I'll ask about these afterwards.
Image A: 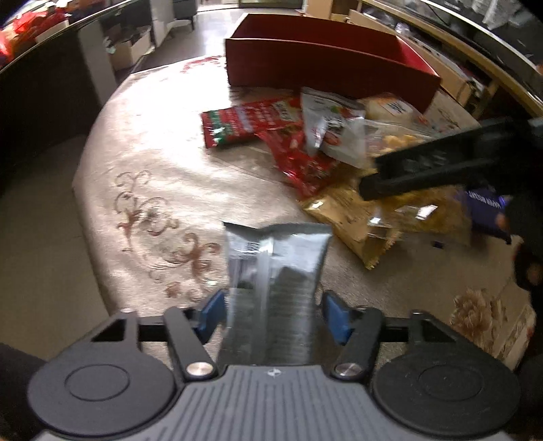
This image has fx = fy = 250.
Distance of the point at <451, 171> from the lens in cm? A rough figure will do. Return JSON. {"value_cm": 11}
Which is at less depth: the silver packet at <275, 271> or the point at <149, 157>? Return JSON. {"value": "silver packet at <275, 271>"}
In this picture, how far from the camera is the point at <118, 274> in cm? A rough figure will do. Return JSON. {"value_cm": 16}
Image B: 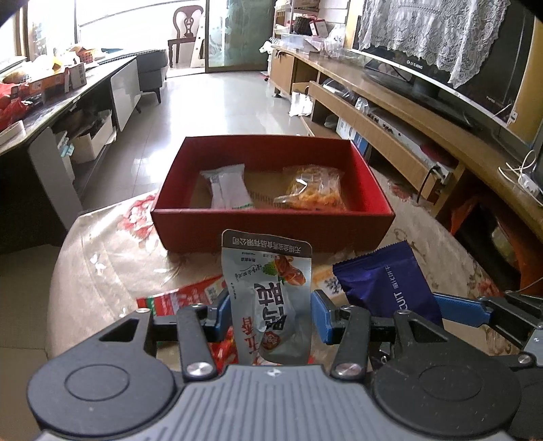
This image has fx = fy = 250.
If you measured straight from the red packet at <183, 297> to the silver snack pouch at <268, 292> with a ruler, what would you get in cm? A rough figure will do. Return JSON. {"value_cm": 15}
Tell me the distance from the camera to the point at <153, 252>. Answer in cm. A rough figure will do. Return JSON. {"value_cm": 29}
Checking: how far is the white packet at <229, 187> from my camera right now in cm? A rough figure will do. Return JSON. {"value_cm": 34}
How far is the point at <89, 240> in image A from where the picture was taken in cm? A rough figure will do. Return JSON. {"value_cm": 17}
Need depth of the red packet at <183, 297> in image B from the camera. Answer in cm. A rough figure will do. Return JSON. {"value_cm": 25}
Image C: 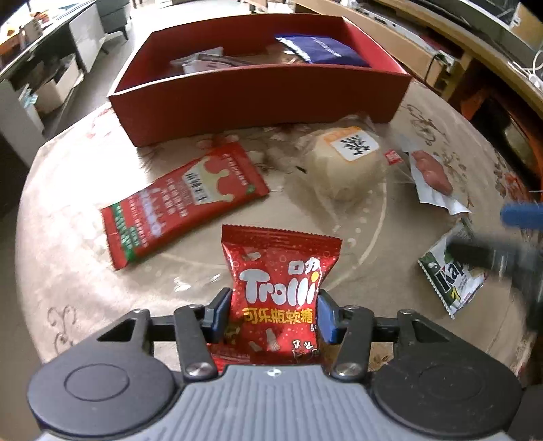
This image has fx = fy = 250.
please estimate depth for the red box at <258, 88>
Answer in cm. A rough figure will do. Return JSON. {"value_cm": 19}
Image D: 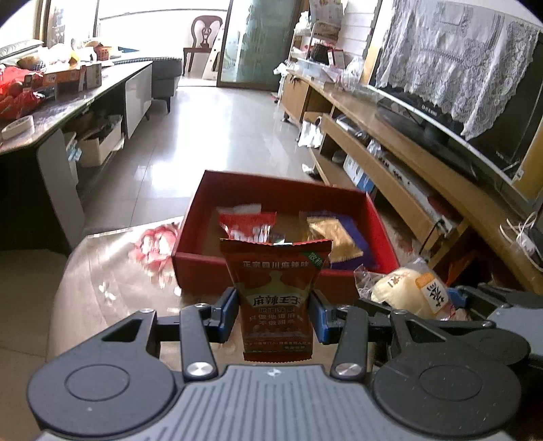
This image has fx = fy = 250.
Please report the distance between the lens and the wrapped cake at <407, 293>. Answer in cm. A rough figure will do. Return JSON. {"value_cm": 15}
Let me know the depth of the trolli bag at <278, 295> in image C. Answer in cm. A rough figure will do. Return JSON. {"value_cm": 14}
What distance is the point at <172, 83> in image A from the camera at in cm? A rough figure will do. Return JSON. {"value_cm": 28}
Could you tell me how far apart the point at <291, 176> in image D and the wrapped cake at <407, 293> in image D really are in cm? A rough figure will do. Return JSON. {"value_cm": 99}
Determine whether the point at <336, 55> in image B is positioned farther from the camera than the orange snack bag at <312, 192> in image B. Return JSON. {"value": true}
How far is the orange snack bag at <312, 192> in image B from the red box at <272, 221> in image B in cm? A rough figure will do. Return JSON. {"value_cm": 9}
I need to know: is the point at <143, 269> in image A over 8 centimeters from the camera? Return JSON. {"value": true}
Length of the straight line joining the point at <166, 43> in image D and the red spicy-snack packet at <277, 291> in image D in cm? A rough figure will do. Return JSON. {"value_cm": 374}
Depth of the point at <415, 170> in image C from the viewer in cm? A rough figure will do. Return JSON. {"value_cm": 19}
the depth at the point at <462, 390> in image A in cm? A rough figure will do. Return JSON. {"value_cm": 4}
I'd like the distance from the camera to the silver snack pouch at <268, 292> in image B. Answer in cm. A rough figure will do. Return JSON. {"value_cm": 14}
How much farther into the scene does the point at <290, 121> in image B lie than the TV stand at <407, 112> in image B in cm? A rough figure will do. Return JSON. {"value_cm": 82}
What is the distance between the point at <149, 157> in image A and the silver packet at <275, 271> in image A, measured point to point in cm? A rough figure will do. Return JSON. {"value_cm": 17}
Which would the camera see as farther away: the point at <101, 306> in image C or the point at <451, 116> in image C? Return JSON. {"value": "point at <451, 116> in image C"}
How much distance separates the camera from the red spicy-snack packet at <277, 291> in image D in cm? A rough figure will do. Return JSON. {"value_cm": 13}
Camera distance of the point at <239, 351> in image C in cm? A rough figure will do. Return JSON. {"value_cm": 12}
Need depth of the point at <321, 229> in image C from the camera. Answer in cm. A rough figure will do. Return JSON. {"value_cm": 19}
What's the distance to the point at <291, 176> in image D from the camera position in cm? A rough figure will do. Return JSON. {"value_cm": 110}
